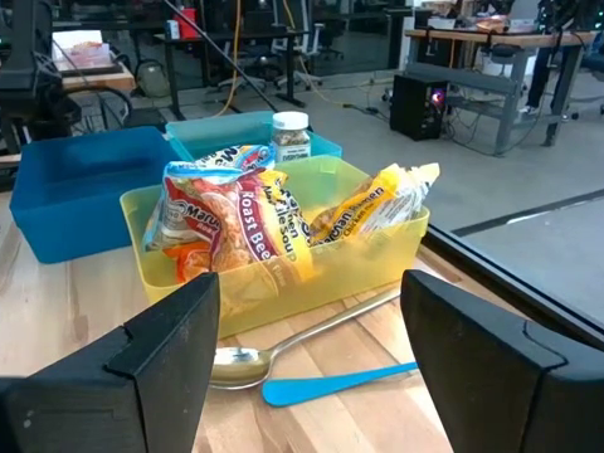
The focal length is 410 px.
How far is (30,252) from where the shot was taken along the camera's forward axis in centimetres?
43.5

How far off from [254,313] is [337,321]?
69mm

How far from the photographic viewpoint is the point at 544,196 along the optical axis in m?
2.443

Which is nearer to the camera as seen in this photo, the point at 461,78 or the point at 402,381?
the point at 402,381

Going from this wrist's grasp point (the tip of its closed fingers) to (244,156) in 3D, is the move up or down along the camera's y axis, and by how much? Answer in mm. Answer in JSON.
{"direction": "up", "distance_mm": 80}

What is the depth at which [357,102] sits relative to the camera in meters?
4.403

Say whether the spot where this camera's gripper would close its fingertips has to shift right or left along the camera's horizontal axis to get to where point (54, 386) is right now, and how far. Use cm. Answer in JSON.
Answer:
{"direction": "left", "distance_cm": 2.9}

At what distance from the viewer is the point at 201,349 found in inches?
3.41

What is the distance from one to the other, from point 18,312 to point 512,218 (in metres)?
2.326

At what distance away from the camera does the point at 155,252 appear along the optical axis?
365 millimetres

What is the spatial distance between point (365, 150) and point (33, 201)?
9.404 feet

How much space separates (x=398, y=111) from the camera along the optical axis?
11.229ft

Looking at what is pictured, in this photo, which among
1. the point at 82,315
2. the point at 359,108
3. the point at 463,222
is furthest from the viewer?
the point at 359,108

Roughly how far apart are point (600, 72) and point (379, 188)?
4162mm

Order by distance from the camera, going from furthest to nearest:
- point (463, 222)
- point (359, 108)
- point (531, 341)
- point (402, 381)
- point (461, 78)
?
point (359, 108) → point (461, 78) → point (463, 222) → point (402, 381) → point (531, 341)

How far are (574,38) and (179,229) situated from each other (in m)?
3.428

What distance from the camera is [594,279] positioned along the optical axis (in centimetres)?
174.8

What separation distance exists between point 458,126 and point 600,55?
128.4cm

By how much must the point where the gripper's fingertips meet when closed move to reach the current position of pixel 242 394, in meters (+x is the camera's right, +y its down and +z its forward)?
(-0.046, 0.097, 0.169)

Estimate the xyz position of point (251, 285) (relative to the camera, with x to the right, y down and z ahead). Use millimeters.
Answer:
(-38, 43, 303)

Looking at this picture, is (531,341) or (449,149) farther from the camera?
(449,149)

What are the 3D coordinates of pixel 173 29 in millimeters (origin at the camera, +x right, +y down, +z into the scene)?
(-1125, -1717, 3494)

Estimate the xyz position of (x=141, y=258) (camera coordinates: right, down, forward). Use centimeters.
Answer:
(-14.1, 2.8, 35.3)

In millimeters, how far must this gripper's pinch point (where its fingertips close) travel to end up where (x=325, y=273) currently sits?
226

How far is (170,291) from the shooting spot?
0.921 feet

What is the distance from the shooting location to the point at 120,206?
0.414 metres

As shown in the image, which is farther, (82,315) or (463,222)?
(463,222)
